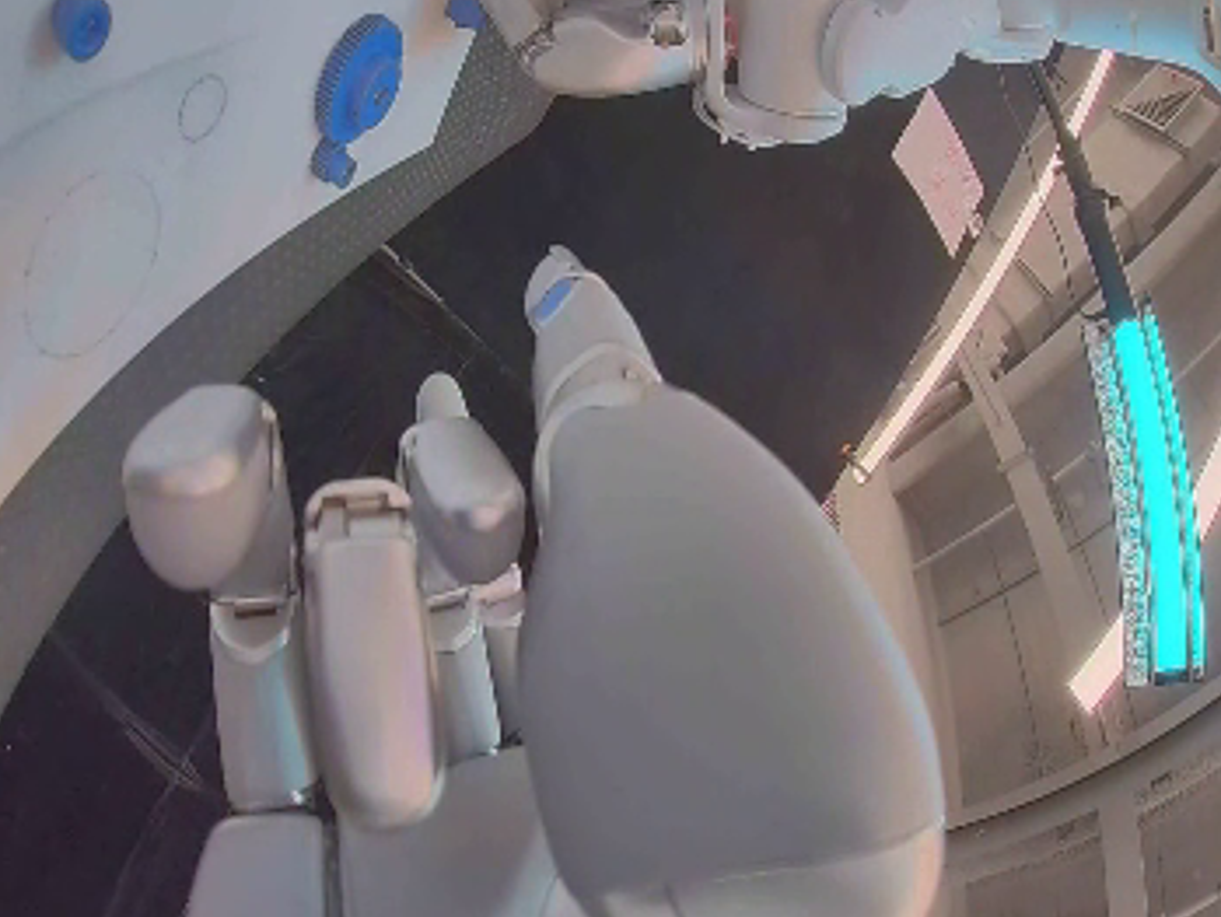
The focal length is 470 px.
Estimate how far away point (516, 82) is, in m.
0.48
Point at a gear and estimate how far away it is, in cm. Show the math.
Pixel: (355, 82)
Edge pixels: (331, 138), (389, 22)
Apparent span = √((389 - 331)² + (138 - 22)²) = 130 px
True span ≈ 5.8 cm
Distance = focal length · true span / apparent span = 470 · 5.8 / 130 = 21.0 cm
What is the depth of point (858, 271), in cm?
103.4
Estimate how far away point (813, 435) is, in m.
1.17
